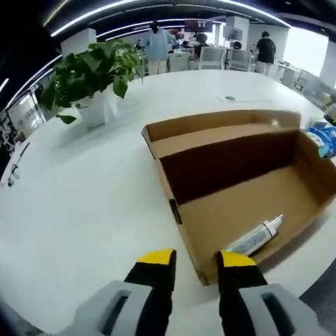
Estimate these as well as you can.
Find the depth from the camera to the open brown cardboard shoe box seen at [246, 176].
The open brown cardboard shoe box seen at [246, 176] lies at roughly 0.252 metres from the camera.
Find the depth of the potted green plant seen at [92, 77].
The potted green plant seen at [92, 77] lies at roughly 0.311 metres from the camera.
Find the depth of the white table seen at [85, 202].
The white table seen at [85, 202] lies at roughly 0.272 metres from the camera.
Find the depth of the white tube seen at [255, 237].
The white tube seen at [255, 237] lies at roughly 0.153 metres from the camera.
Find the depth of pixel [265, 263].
Pixel [265, 263] lies at roughly 0.148 metres from the camera.
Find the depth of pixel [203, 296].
Pixel [203, 296] lies at roughly 0.139 metres from the camera.
